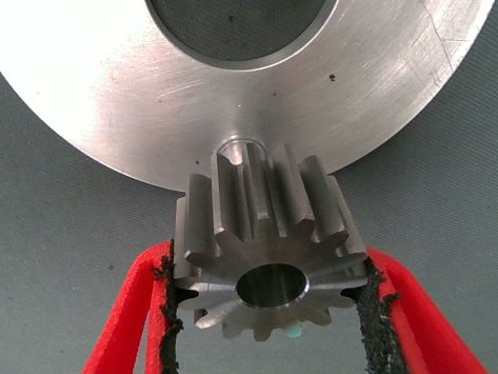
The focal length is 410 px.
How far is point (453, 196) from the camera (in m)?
0.15
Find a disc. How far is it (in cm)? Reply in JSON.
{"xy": [68, 26], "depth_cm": 10.5}
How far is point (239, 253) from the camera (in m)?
0.08
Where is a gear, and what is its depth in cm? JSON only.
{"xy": [270, 250], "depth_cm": 7.9}
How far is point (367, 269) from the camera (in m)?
0.09
